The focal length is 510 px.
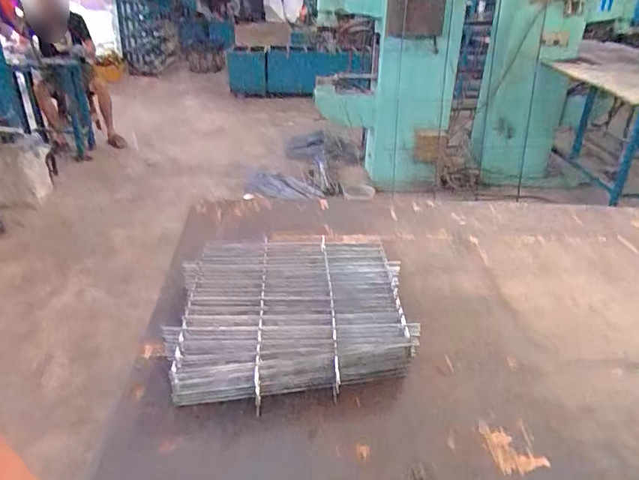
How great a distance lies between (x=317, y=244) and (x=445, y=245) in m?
0.301

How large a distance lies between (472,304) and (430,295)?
0.079 m

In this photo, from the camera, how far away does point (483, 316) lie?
3.033ft

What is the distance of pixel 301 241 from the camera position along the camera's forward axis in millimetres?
1104

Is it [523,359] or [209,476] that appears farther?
[523,359]

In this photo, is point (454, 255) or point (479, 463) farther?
point (454, 255)

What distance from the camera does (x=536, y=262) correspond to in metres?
1.094

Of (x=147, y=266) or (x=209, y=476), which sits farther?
(x=147, y=266)

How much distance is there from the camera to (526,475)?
25.56 inches

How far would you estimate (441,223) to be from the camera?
1346 mm

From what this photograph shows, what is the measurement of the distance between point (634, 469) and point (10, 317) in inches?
93.67

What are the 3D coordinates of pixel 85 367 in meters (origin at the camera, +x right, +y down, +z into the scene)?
(-0.887, 0.484, 1.933)

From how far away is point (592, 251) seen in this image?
1.146 m

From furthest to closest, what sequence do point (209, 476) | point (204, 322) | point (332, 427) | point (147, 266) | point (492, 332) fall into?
point (147, 266) > point (492, 332) > point (204, 322) > point (332, 427) > point (209, 476)

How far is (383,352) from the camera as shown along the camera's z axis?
0.778 metres

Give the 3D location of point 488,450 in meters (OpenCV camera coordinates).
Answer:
(0.228, 0.283, 0.687)

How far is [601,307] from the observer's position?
978mm

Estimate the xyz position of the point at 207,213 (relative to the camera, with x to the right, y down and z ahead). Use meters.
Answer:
(-0.282, -0.067, 1.283)

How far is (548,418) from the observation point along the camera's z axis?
0.729 metres

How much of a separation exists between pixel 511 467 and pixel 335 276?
422mm

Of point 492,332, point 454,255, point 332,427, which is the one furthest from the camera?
point 454,255

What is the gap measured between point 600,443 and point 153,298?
5.528ft

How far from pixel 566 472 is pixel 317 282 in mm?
469
